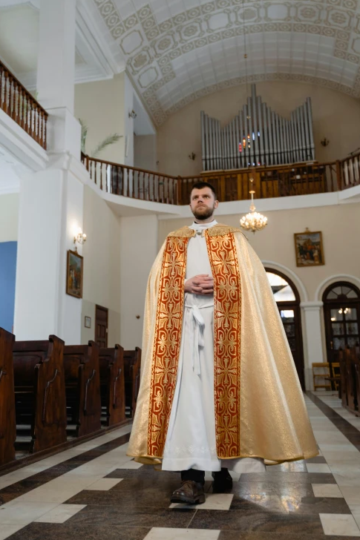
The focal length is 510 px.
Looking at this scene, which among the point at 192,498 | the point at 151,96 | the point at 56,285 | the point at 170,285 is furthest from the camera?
the point at 151,96

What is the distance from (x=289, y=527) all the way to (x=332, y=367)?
10.4 m

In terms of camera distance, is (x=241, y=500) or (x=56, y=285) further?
(x=56, y=285)

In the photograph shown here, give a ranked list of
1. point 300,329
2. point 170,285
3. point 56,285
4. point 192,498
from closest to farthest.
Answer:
point 192,498 → point 170,285 → point 56,285 → point 300,329

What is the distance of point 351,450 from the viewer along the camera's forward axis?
13.7ft

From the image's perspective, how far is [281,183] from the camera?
13.4 meters

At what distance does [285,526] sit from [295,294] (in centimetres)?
1103

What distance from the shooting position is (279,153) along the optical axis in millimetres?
15100

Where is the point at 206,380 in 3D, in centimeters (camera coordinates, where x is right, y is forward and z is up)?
(15, 280, -60)

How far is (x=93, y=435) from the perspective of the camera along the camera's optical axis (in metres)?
5.25

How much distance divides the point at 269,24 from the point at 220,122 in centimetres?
332

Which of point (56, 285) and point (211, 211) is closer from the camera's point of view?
point (211, 211)

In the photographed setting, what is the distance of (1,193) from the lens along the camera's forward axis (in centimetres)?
1157

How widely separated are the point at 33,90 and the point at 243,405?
43.3 feet

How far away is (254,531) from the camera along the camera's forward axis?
209cm

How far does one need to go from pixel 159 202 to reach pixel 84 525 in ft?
37.5

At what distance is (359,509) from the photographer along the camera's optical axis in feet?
7.80

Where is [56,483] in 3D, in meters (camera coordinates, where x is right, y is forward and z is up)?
(-0.75, 3.08, -1.29)

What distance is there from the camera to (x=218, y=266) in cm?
305

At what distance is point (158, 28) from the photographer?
43.5 ft

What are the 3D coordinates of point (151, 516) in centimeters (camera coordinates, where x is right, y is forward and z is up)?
(-13, 232, -112)

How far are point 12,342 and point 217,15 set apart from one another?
12.4 meters

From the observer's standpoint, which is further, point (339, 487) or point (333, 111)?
point (333, 111)
